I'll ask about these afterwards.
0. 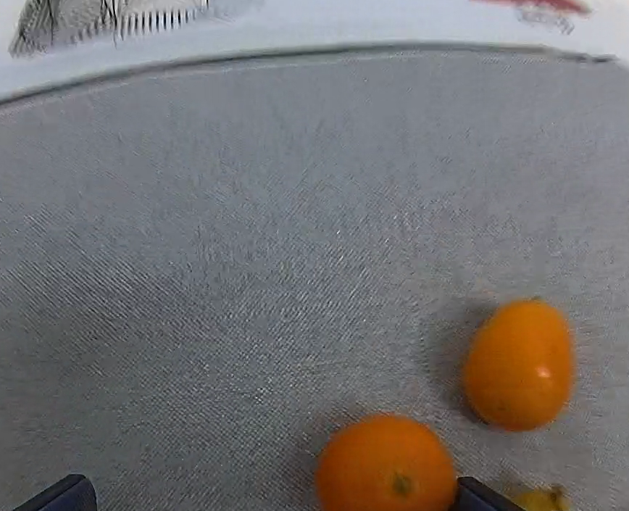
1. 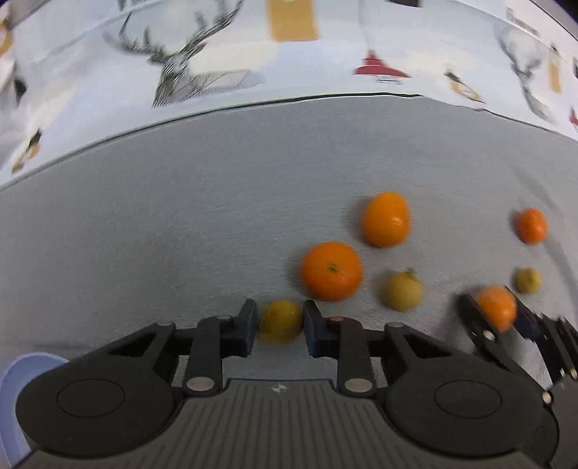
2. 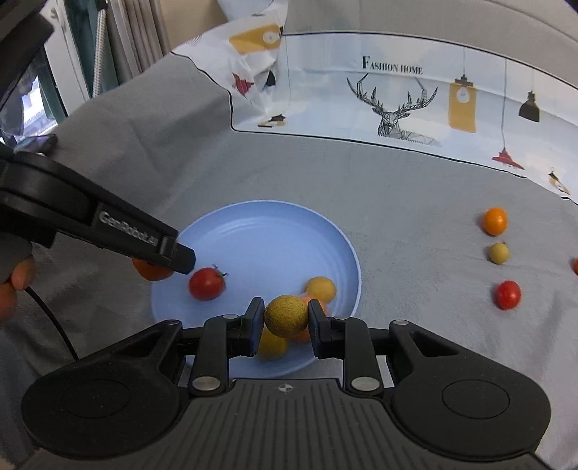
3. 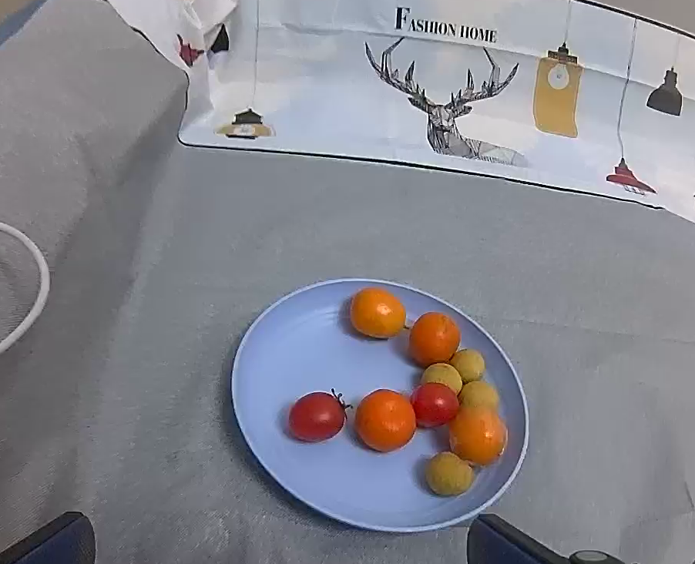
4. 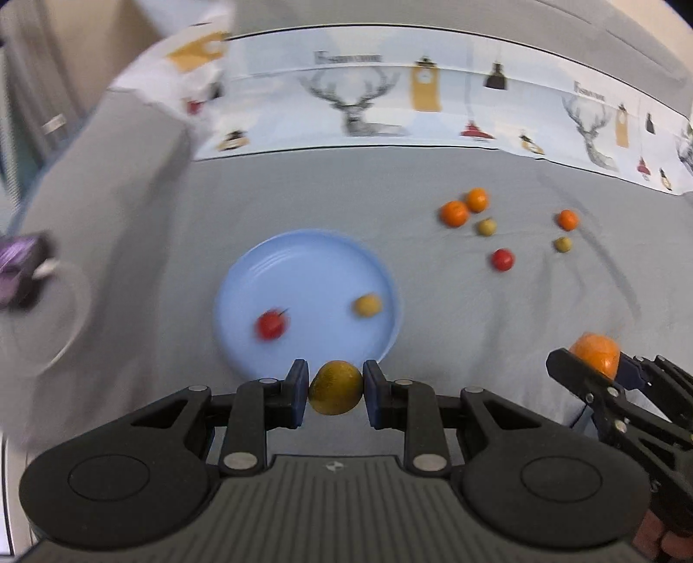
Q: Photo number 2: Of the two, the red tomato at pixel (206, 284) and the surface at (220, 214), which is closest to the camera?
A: the red tomato at pixel (206, 284)
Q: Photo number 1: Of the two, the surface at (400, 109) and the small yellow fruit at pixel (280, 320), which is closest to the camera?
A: the small yellow fruit at pixel (280, 320)
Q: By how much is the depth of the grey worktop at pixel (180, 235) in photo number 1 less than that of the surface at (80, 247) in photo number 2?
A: 58 millimeters
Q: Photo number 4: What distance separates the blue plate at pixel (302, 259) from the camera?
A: 382 millimeters
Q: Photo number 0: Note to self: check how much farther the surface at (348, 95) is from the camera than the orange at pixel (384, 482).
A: 88 millimeters
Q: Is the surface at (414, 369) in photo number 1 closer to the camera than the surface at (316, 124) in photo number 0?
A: yes
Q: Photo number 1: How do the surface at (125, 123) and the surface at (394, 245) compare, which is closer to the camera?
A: the surface at (394, 245)
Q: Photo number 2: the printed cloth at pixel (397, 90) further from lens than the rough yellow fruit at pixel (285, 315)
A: yes
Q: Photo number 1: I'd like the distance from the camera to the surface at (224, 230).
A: 186 millimeters
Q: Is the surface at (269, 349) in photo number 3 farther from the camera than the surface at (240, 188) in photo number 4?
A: no
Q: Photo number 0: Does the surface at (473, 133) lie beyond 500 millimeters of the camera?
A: no
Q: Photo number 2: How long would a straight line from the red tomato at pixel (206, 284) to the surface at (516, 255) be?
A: 357 millimeters
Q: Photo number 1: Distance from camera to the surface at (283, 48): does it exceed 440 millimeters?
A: no
